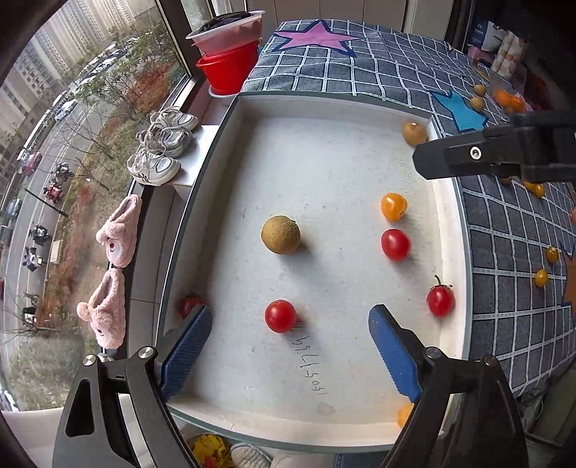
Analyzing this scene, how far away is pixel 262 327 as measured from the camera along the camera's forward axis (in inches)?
5.83

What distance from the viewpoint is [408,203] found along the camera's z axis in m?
0.172

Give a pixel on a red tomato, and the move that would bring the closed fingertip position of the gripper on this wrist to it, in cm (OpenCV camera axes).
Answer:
[280,316], offset (-0.6, 0.9, 0.4)

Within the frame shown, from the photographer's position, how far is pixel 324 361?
0.452ft

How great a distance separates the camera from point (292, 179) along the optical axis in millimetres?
185

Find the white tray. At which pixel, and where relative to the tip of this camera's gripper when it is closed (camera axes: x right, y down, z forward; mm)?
[230, 119], offset (-57, -158, 54)

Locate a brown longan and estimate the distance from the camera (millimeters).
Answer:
(280, 235), 143 millimeters

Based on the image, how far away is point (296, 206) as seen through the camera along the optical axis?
176 mm

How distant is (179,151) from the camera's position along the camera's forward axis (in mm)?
652

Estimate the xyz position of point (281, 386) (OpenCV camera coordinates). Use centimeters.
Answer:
(-0.6, 9.9, 13.4)

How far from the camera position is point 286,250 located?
147 mm

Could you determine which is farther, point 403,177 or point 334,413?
point 403,177

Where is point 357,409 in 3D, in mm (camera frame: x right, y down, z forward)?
(49, 119, 124)

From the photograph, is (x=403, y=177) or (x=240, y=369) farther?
(x=403, y=177)

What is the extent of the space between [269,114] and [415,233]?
0.625 feet

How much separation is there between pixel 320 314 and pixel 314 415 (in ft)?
0.254

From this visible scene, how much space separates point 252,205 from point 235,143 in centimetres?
7.6

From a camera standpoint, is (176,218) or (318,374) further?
(176,218)

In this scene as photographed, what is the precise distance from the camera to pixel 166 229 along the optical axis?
31.67 inches

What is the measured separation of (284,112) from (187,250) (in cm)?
17.3
